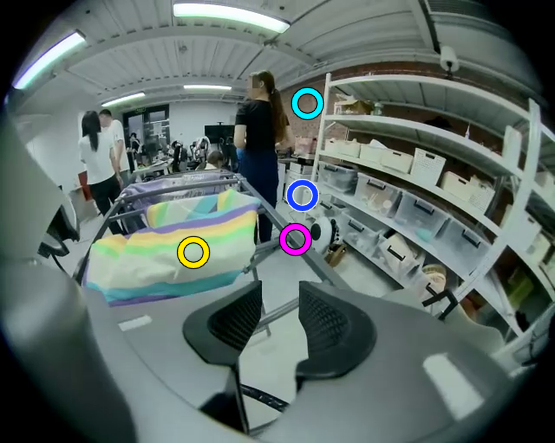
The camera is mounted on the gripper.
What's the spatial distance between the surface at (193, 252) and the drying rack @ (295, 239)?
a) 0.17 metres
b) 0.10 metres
a)
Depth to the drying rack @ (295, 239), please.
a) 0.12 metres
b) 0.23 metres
b)
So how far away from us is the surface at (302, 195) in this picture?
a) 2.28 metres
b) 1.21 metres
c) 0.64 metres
a)
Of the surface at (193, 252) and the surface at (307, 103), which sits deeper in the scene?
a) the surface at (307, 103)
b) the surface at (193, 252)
a)
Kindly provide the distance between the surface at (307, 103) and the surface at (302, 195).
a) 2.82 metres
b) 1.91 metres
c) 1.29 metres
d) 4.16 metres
b)
